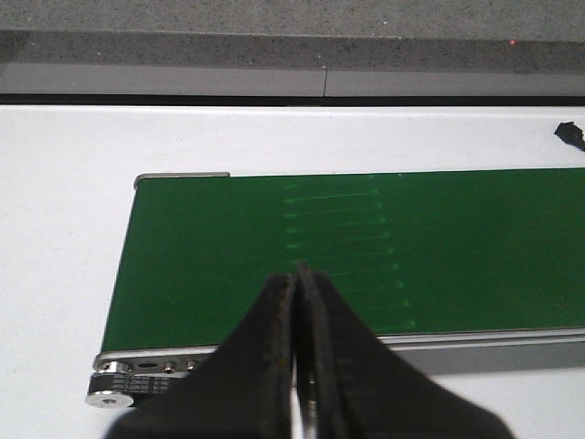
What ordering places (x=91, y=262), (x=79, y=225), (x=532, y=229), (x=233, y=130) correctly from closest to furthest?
(x=532, y=229) < (x=91, y=262) < (x=79, y=225) < (x=233, y=130)

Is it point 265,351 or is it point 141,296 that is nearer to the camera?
point 265,351

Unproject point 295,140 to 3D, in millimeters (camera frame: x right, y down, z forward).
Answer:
(3, -69, 524)

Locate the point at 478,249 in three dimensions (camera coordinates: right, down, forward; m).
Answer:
(0.142, 0.038, 0.345)

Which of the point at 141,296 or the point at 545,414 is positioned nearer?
the point at 141,296

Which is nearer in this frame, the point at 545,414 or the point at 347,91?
the point at 545,414

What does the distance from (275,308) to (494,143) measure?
50.6 cm

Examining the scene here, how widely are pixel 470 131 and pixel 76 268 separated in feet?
1.49

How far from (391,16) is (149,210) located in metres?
0.36

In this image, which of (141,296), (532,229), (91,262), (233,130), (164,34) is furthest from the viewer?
(233,130)

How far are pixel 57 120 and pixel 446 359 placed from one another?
1.594 ft

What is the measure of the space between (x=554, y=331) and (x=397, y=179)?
16.1 cm

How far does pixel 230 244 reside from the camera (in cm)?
33.9

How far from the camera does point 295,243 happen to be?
342 mm

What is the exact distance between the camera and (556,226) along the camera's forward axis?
363 mm

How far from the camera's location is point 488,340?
0.30m

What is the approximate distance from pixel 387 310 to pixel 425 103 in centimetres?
35.3

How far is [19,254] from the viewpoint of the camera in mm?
405

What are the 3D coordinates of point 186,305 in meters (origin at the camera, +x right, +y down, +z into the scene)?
(-0.073, 0.072, 0.304)

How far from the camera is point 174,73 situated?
1.738 ft

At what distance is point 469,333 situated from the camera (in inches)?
11.80

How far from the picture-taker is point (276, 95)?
565mm

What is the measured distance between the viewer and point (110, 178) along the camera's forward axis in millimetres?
472
